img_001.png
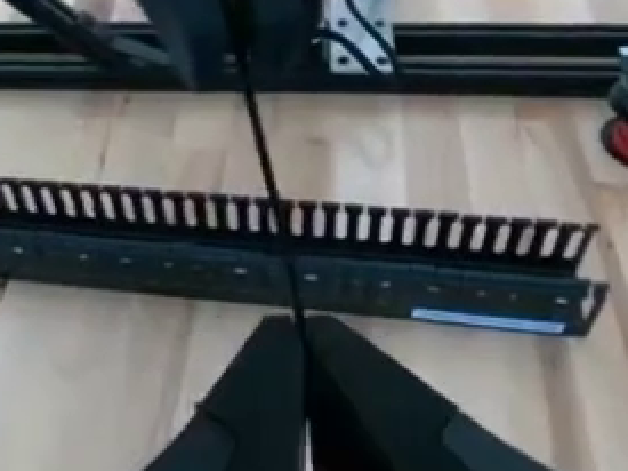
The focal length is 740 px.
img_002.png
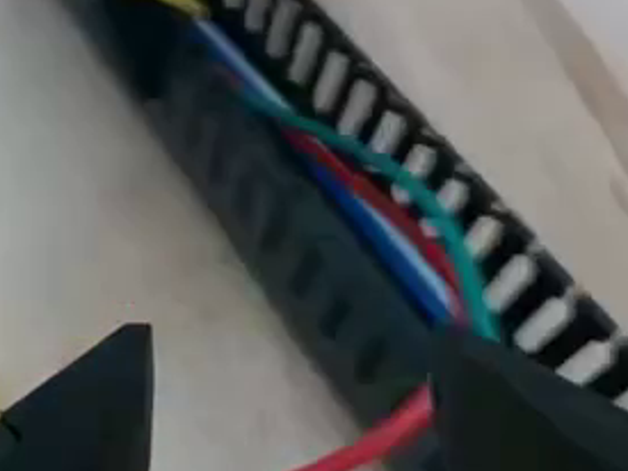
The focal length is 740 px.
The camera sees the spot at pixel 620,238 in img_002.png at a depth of 0.238 metres.
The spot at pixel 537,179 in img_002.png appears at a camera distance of 0.248 metres.
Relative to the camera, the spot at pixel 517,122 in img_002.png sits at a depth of 0.260 metres.
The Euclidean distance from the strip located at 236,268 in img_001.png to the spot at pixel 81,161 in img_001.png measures 0.183 metres.
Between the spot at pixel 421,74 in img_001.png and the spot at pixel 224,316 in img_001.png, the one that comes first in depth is the spot at pixel 224,316 in img_001.png.
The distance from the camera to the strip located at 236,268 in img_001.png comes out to 0.445 metres.
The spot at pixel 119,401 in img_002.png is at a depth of 0.077 metres.
